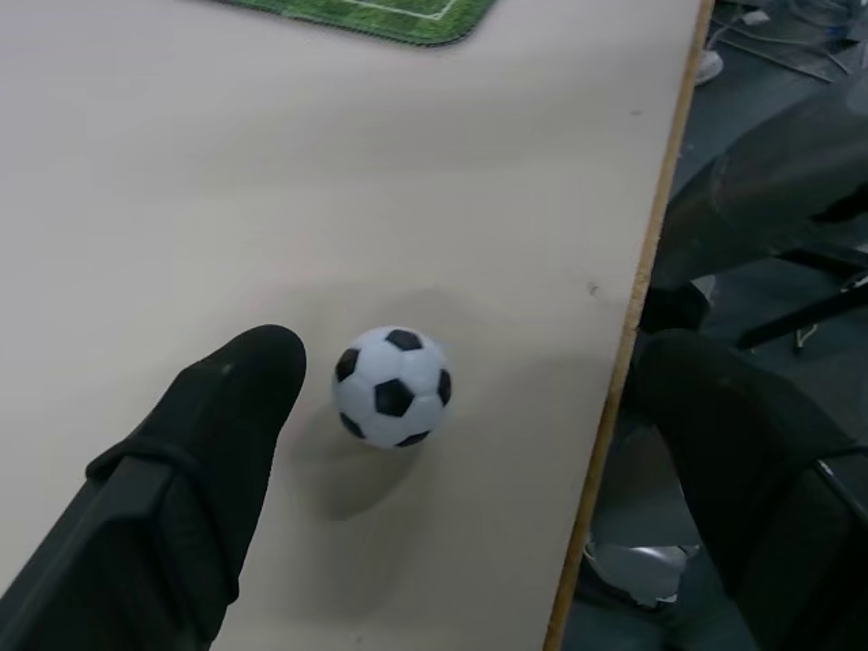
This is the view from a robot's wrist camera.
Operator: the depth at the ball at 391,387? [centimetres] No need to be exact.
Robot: Looks like 10 centimetres.
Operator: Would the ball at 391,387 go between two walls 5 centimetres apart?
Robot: Yes
